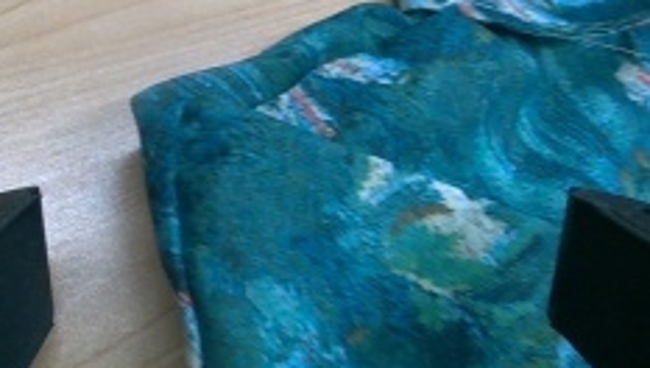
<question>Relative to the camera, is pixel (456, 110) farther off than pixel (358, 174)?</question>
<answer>Yes.</answer>
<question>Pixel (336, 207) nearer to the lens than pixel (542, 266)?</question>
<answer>Yes.</answer>
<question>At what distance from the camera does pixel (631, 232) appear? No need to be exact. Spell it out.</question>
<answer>Eight centimetres.</answer>
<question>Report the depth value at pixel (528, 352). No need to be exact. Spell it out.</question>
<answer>Eleven centimetres.</answer>
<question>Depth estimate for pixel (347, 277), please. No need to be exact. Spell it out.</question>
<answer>Nine centimetres.</answer>
